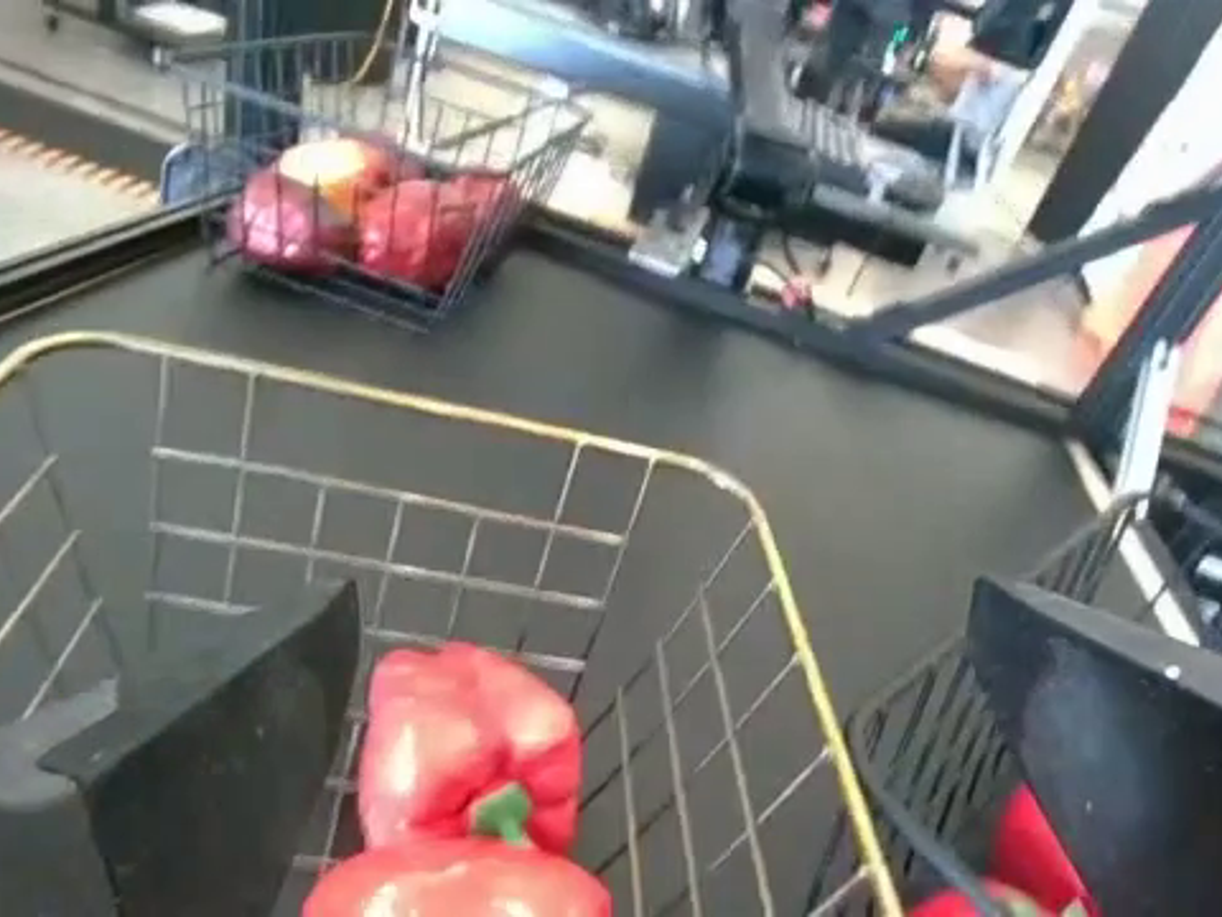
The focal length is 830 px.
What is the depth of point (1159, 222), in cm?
69.5
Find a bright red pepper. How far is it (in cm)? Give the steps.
Location: (472, 742)
Endpoints: (366, 744), (579, 750)
Apparent size = √((579 − 366)² + (750 − 744)²) = 213 px
Real size ≈ 6.5 cm
Depth = focal length × real size ÷ apparent size = 830 × 6.5 ÷ 213 = 25.3 cm
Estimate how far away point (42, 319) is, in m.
0.441
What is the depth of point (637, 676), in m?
0.344
